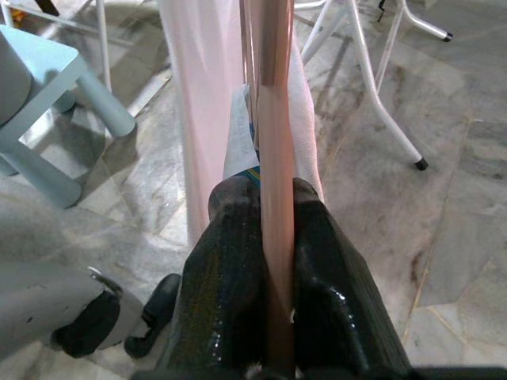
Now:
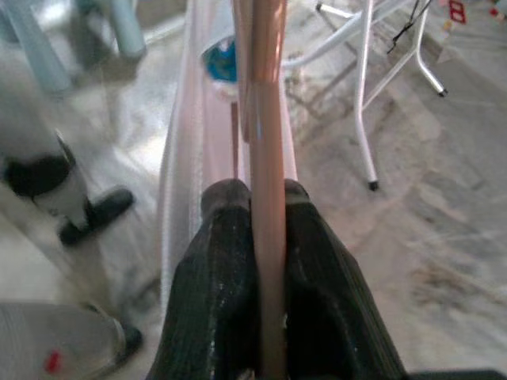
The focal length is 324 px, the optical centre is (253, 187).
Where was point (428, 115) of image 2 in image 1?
[443, 66]
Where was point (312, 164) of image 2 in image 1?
[348, 168]
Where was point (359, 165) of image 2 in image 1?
[396, 149]
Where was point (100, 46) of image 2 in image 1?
[93, 140]
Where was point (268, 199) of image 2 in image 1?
moved
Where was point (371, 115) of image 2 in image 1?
[384, 92]
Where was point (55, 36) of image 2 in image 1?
[48, 148]
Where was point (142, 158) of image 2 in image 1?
[178, 236]
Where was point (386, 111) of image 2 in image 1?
[398, 80]
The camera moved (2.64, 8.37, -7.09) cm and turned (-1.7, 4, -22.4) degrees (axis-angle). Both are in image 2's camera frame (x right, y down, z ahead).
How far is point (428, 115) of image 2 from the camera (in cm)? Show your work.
In image 1: (443, 66)
Lens distortion: small
With the camera's turn undone = (443, 66) rotated by (1.7, -4, 22.4) degrees = (447, 135)
Disparity in y = 135 - 115 = 20 px
Pixels from centre = 135 - 187 = -52 px
Depth = (focal length × move down - pixels from centre × move ahead) / disparity = (324 × 8.37 - (-52) × (-7.09)) / 20 = (2711.88 - 368.68) / 20 = 2343.2 / 20 = 117.2 cm
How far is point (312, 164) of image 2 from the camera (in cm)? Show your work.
In image 1: (348, 168)
Lens distortion: small
With the camera's turn undone = (348, 168) rotated by (1.7, -4, 22.4) degrees = (326, 192)
Disparity in y = 192 - 164 = 28 px
Pixels from centre = 192 - 187 = 5 px
Depth = (focal length × move down - pixels from centre × move ahead) / disparity = (324 × 8.37 - 5 × (-7.09)) / 28 = (2711.88 - (-35.45)) / 28 = 2747.33 / 28 = 98.1 cm
